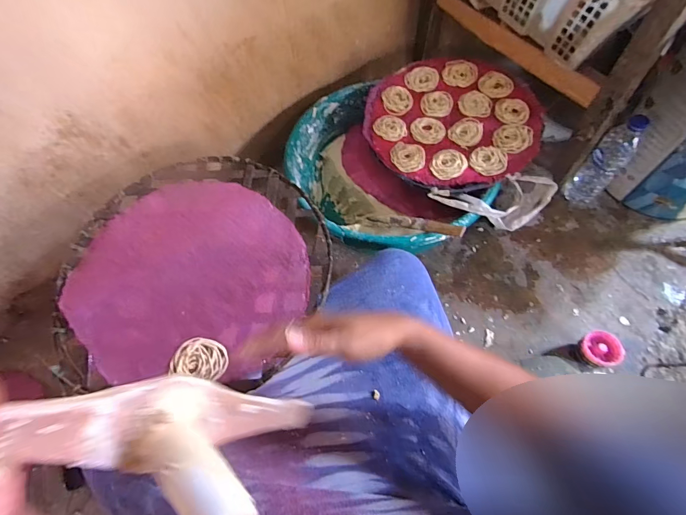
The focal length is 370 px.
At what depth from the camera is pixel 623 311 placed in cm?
74.4

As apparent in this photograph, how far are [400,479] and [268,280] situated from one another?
0.312 m

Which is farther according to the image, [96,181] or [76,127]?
[96,181]

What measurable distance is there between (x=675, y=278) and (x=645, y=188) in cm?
20.0

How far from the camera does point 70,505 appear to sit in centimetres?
61.8

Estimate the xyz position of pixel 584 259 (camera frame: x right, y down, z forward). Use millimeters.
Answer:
(524, 5, 801)

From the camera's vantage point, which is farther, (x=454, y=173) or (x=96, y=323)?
(x=454, y=173)

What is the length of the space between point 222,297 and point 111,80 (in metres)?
0.404

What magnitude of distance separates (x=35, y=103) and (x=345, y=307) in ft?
1.859

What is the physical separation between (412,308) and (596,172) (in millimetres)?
569

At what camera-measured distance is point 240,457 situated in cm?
48.2

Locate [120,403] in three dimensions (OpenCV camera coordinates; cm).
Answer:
(-14.0, 9.2, 23.2)

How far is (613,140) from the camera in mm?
731

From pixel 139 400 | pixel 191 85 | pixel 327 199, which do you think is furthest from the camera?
pixel 327 199

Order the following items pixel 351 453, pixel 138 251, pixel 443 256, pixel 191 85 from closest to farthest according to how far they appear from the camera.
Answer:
pixel 351 453, pixel 138 251, pixel 191 85, pixel 443 256

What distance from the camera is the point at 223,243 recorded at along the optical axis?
0.570 meters

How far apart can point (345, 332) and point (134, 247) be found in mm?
405

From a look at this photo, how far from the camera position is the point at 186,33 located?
24.73 inches

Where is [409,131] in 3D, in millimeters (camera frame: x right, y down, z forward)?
(138, -261, 766)

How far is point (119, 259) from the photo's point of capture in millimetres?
556

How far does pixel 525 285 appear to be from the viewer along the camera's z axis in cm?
78.1

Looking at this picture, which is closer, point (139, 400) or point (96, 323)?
point (139, 400)

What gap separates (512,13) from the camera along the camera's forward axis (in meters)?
0.706
